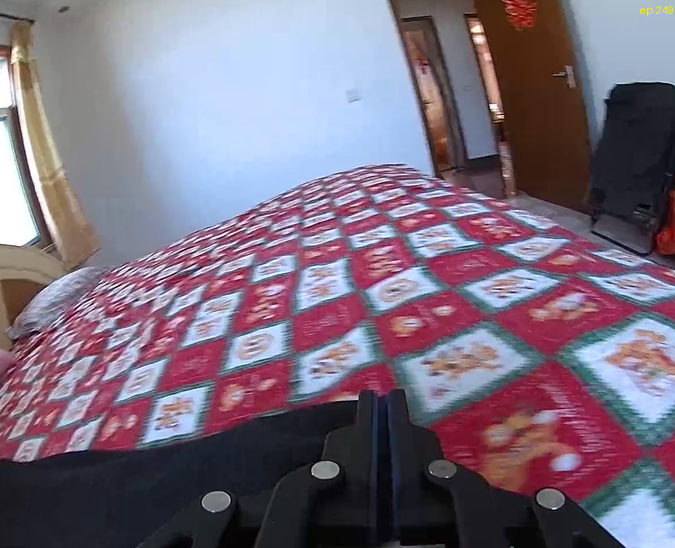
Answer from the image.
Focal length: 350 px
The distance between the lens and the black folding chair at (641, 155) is 118 cm.
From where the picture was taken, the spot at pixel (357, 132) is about 232 cm away.
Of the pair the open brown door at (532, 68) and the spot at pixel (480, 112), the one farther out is the spot at pixel (480, 112).
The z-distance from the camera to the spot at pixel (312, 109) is 224 cm.
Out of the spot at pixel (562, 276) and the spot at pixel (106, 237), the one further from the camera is the spot at pixel (106, 237).
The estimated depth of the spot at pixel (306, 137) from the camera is 231 cm.
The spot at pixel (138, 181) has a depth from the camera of 224 cm.
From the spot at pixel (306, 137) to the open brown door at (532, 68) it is 168 cm.
